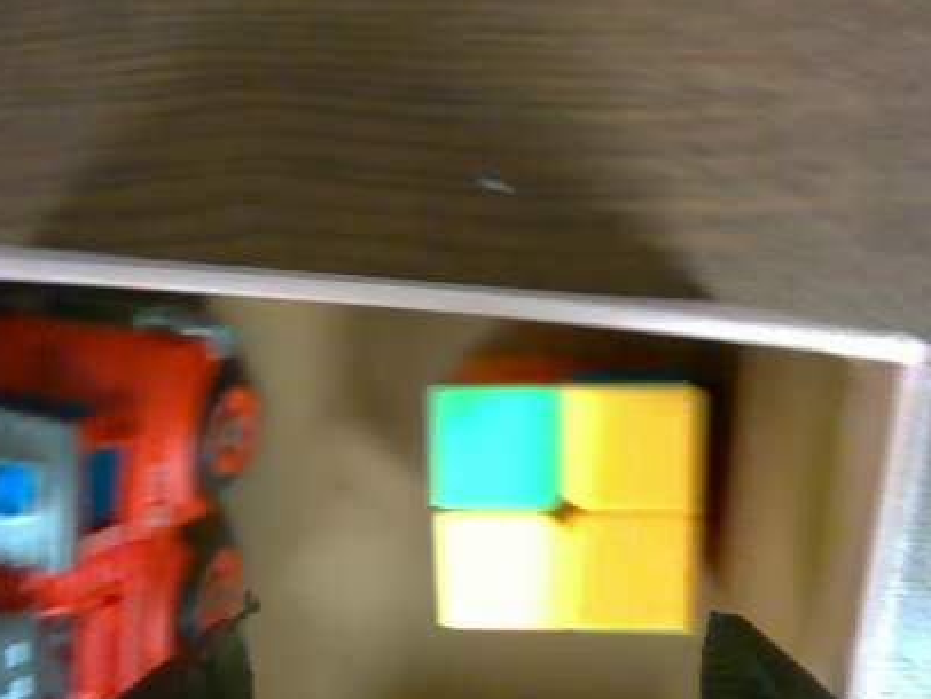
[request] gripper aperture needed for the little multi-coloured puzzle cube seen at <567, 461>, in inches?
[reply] 2.0 in
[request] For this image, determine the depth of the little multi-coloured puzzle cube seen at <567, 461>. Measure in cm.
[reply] 14.2 cm
